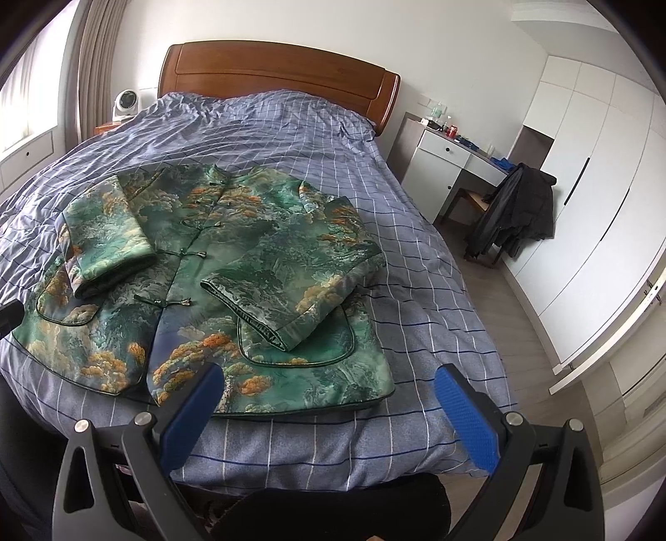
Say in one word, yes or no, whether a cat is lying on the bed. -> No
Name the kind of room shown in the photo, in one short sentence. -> The photo shows a bedroom.
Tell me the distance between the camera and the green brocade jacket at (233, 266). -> About 0.32 m
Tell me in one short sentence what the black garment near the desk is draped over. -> The black garment is draped over a chair next to the desk.
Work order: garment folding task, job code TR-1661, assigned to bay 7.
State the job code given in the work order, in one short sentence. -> The job code is TR-1661.
